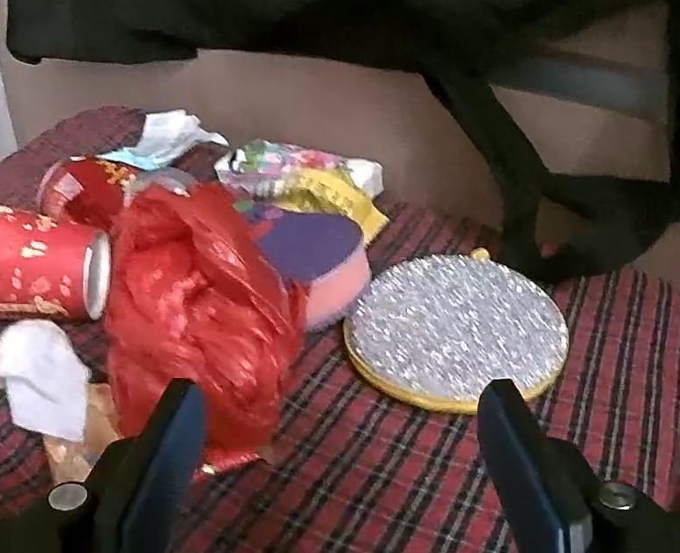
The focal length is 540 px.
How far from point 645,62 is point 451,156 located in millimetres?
140

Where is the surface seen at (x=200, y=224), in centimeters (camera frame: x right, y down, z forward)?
(-4.8, -1.8, 18.2)

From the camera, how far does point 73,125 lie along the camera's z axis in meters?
0.489

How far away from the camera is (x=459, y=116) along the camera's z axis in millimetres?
304

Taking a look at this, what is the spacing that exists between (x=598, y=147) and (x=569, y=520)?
0.858 ft

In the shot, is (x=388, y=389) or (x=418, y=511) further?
(x=388, y=389)

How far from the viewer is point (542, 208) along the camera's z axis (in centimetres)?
29.9

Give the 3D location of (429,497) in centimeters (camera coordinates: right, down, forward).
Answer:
(3.3, 8.4, 19.1)

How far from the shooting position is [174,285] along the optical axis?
19.1cm

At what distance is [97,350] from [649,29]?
13.13 inches

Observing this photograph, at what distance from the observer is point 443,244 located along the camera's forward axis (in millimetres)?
333

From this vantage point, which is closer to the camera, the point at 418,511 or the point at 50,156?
the point at 418,511

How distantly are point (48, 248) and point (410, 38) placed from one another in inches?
9.03

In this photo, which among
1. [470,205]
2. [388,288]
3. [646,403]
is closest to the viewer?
[646,403]

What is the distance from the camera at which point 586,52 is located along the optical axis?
257 mm

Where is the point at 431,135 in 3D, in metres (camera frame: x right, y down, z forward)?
(0.060, -0.092, 0.342)

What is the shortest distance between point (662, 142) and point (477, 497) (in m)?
0.211

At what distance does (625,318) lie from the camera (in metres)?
0.264

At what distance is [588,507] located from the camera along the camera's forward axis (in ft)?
0.244

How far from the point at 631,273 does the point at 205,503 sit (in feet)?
0.857

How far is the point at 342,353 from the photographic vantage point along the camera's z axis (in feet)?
0.846

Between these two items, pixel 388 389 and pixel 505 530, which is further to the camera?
pixel 388 389

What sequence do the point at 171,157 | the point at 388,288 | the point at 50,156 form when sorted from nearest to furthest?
the point at 388,288
the point at 171,157
the point at 50,156
